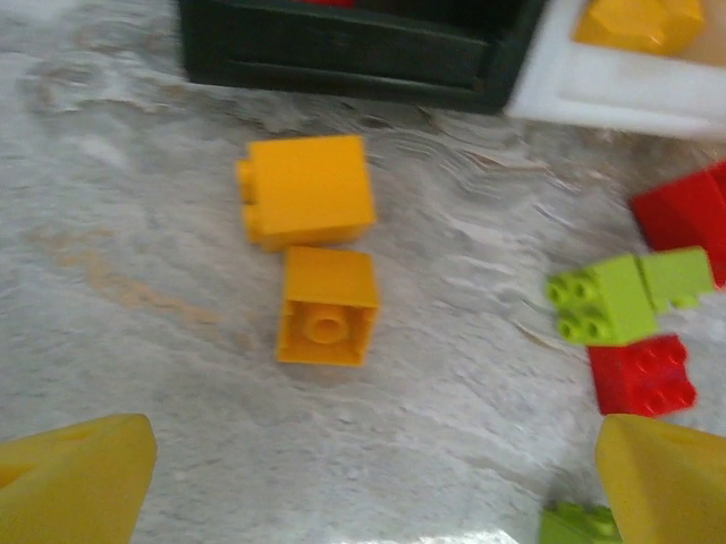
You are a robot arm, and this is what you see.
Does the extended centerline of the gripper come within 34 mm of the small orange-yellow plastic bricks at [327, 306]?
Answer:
Yes.
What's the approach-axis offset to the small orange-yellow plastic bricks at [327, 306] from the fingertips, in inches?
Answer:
2.5
